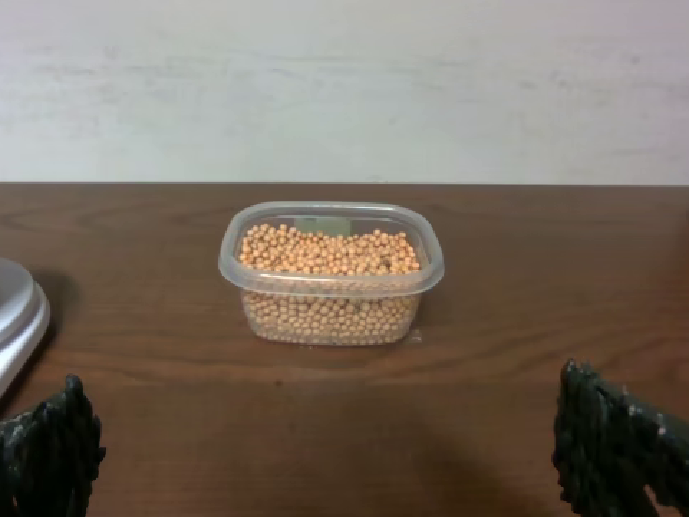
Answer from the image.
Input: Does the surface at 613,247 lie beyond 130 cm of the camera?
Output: No.
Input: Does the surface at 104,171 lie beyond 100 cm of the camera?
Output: No.
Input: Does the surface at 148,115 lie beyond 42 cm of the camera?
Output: Yes.
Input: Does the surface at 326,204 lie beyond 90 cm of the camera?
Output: No.
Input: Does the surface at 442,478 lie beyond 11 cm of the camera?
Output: Yes.
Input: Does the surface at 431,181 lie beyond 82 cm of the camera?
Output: No.
